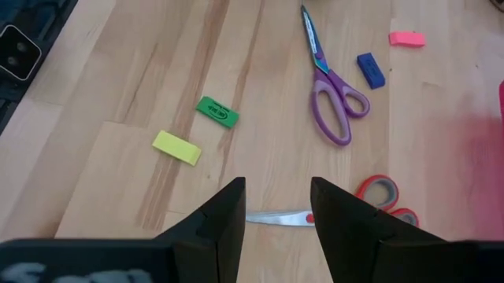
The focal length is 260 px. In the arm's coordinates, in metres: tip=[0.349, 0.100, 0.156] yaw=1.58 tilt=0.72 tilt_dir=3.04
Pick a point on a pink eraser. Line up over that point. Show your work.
Pink eraser: pixel (405, 38)
Where the gripper would land: (248, 216)
Offset right in the image: about 0.220 m
Offset up in the image: about 0.244 m
Image right, in the arm's axes = (cos(yaw), sin(yaw)) = (cos(1.58), sin(1.58)) = (-0.009, 1.000)
Image up, in the arm's axes = (-sin(yaw), cos(yaw)) = (-1.000, -0.009)
Move = offset right * image right + offset up * image up = 0.220 * (-0.009, 1.000) + 0.244 * (-1.000, -0.009) = (-0.246, 0.218) m
Goal = tip + move = (0.349, 0.100) + (-0.246, 0.218) = (0.103, 0.318) m
Distance to move = sqrt((-0.246)^2 + 0.218^2) = 0.329 m
Lined up before moving (within 0.02 m)? 0.329 >= 0.02, so no
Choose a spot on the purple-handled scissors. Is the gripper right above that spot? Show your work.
Purple-handled scissors: pixel (329, 83)
Where the gripper would land: (248, 216)
Offset right in the image: about 0.098 m
Offset up in the image: about 0.158 m
Image right, in the arm's axes = (cos(yaw), sin(yaw)) = (cos(1.58), sin(1.58)) = (-0.009, 1.000)
Image up, in the arm's axes = (-sin(yaw), cos(yaw)) = (-1.000, -0.009)
Move = offset right * image right + offset up * image up = 0.098 * (-0.009, 1.000) + 0.158 * (-1.000, -0.009) = (-0.159, 0.097) m
Goal = tip + move = (0.349, 0.100) + (-0.159, 0.097) = (0.190, 0.197) m
Distance to move = sqrt((-0.159)^2 + 0.097^2) = 0.186 m
Lined up (within 0.02 m)? 0.186 >= 0.02, so no
